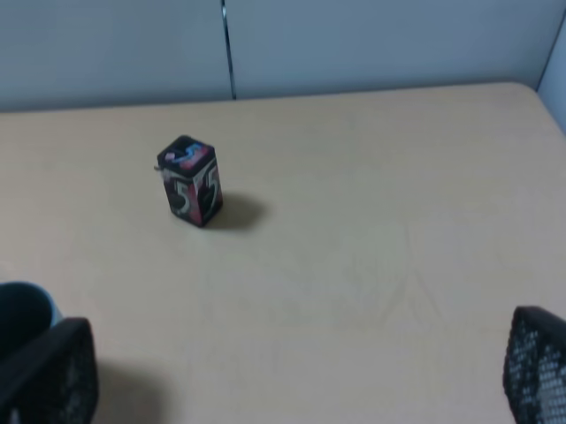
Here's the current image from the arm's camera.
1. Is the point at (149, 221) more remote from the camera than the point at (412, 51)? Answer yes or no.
No
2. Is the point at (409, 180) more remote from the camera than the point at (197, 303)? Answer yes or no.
Yes
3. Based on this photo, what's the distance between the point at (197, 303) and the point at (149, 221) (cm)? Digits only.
11.6
